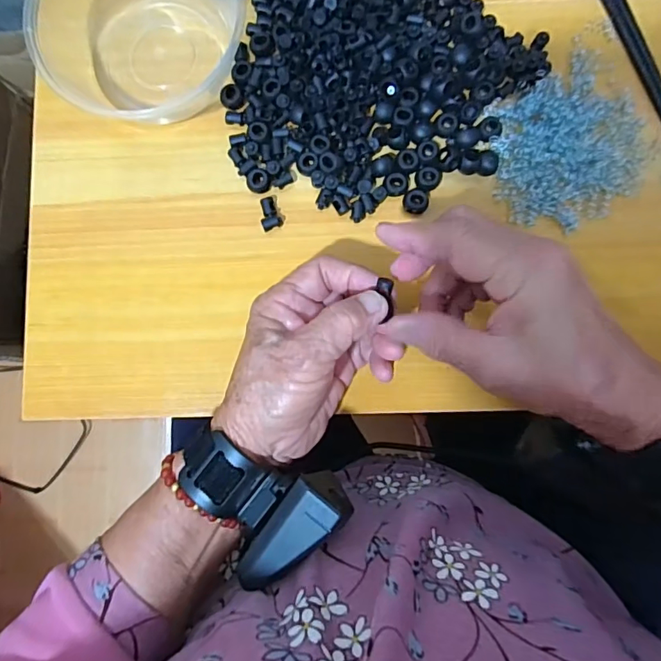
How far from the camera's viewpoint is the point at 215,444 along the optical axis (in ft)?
0.874

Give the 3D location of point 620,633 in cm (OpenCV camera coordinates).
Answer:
(15.2, 15.7, 28.1)

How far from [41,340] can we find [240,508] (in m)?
0.193

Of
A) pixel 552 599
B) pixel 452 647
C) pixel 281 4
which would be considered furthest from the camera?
pixel 281 4

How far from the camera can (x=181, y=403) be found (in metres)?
0.336

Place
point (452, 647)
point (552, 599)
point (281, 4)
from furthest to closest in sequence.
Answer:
1. point (281, 4)
2. point (552, 599)
3. point (452, 647)

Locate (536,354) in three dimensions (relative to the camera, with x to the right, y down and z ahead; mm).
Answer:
(96, 10, 233)

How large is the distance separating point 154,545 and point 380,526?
137 millimetres

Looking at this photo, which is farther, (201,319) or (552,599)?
(201,319)

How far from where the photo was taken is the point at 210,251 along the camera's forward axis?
0.343 m

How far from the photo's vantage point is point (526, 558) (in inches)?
12.33

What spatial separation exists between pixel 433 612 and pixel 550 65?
35.3 cm

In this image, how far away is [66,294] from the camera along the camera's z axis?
0.339 meters

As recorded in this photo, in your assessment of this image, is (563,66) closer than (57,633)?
No

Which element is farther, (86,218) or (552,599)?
(86,218)

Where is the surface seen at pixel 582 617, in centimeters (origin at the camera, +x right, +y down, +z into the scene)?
(12.5, 14.1, 26.5)

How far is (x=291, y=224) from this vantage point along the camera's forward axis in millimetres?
345

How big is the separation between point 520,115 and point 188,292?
0.872ft

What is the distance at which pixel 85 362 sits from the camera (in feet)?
1.119

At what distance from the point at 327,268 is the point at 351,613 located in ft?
0.599

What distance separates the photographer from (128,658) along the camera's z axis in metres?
0.262

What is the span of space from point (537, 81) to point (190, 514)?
1.179 ft

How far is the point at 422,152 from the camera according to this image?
0.333 meters
